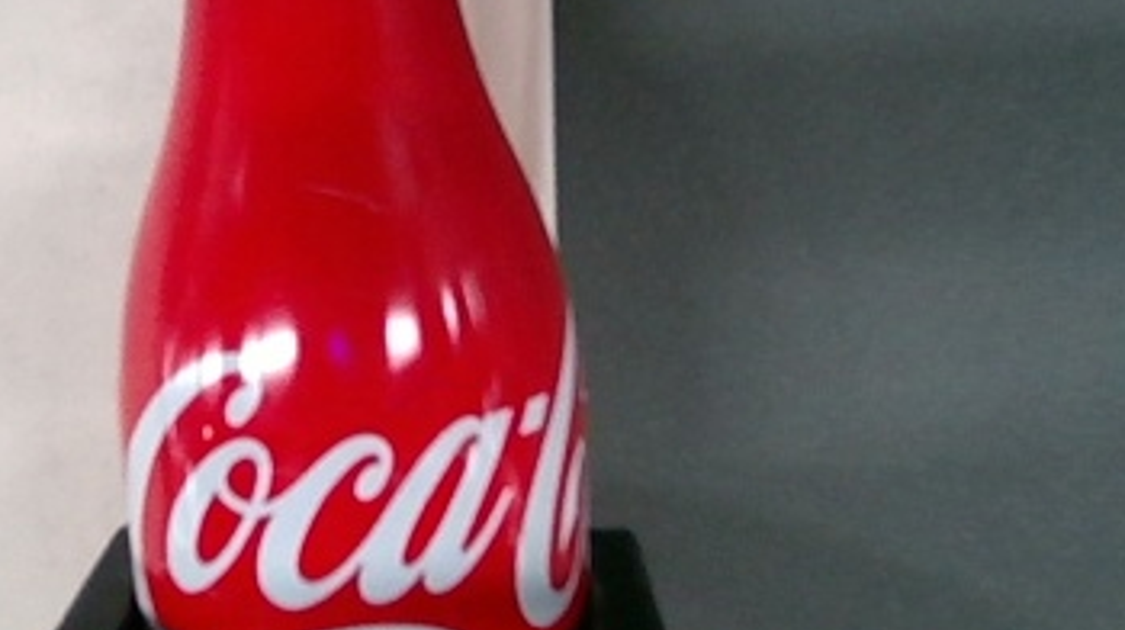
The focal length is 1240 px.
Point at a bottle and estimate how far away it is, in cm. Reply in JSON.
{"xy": [355, 467], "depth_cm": 11.0}
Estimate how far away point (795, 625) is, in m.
0.195
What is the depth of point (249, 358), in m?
0.111
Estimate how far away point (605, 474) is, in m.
0.193
